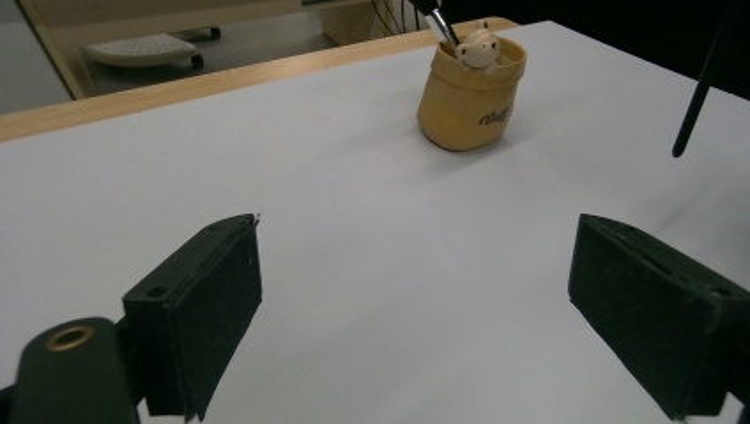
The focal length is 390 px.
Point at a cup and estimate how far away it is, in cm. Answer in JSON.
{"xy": [464, 110], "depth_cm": 31.4}
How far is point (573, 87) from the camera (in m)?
0.447
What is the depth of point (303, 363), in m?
0.202
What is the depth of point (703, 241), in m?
0.279
